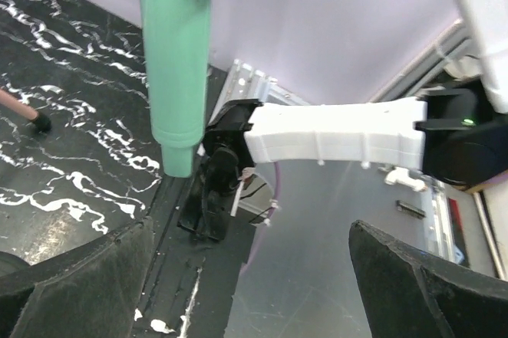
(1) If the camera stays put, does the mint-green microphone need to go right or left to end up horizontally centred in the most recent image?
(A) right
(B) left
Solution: (A) right
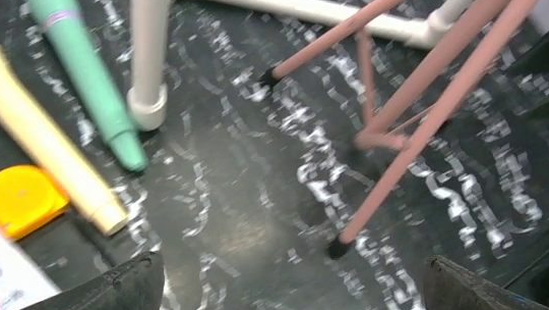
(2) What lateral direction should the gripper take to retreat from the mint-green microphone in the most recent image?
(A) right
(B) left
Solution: (A) right
